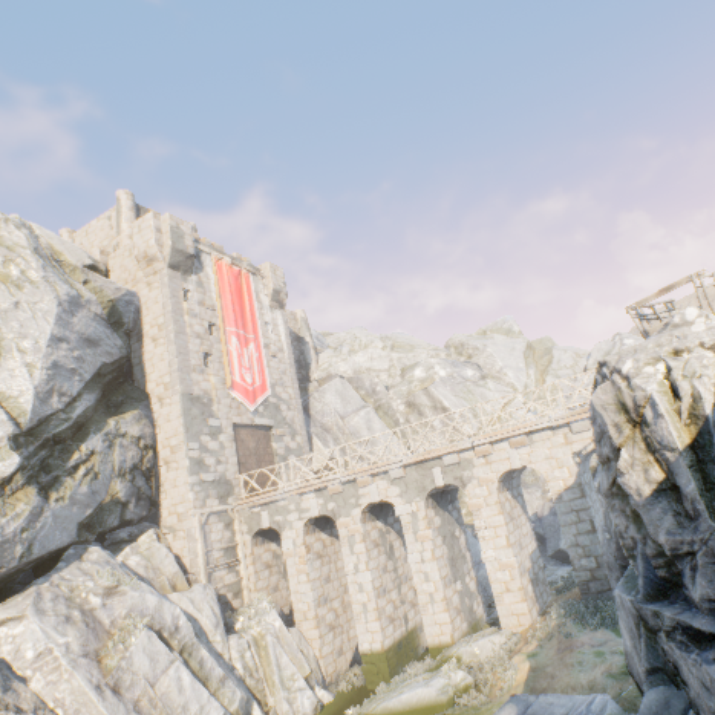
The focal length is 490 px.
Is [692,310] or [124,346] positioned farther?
[124,346]

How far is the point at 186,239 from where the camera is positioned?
1037 inches

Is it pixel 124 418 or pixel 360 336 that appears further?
pixel 360 336

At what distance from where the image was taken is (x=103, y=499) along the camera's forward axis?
1926 cm

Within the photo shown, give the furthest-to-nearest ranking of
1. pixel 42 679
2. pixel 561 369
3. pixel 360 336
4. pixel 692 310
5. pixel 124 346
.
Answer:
pixel 360 336 > pixel 561 369 > pixel 124 346 > pixel 42 679 > pixel 692 310

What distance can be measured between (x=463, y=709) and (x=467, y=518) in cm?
2011

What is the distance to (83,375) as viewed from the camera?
20.0 meters

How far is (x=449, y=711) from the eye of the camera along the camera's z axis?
12645 mm

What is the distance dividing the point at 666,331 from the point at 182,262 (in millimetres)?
23205

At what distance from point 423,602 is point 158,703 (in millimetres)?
9129

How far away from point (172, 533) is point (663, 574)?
780 inches

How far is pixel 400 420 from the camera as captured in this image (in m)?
37.3

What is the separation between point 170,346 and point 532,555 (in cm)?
1865

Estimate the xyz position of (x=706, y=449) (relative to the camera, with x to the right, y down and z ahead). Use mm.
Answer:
(5174, 1367, 6785)

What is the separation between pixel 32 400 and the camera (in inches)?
671

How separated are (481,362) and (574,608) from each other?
2701 cm

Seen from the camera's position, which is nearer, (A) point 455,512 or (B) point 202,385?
(A) point 455,512

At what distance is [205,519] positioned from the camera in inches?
873

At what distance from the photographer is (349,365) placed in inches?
1556

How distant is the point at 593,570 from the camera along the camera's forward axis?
613 inches

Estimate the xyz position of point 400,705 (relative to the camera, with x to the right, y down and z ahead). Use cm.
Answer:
(123, 967, 1337)

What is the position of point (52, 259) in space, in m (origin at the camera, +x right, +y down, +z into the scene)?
(-12.88, -4.14, 22.29)

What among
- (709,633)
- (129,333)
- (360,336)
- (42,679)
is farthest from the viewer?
(360,336)
